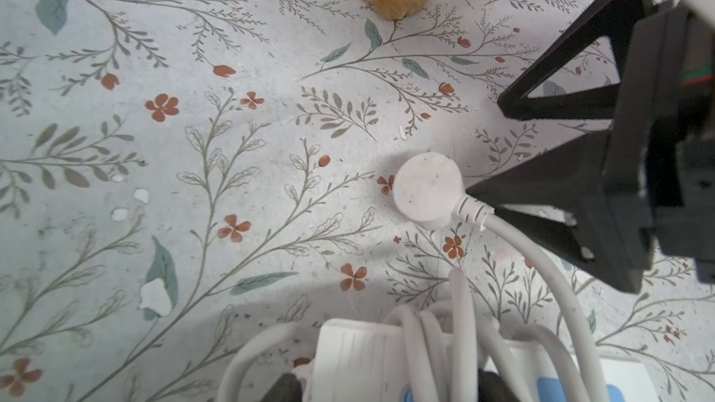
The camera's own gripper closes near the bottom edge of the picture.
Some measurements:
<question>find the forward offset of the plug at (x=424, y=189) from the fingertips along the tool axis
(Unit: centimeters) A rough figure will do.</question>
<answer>8 cm from the fingertips.</answer>
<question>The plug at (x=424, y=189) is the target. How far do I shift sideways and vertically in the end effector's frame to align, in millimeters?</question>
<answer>It's 15 mm right and 33 mm up.</answer>
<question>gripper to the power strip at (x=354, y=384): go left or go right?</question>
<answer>Should be left.</answer>
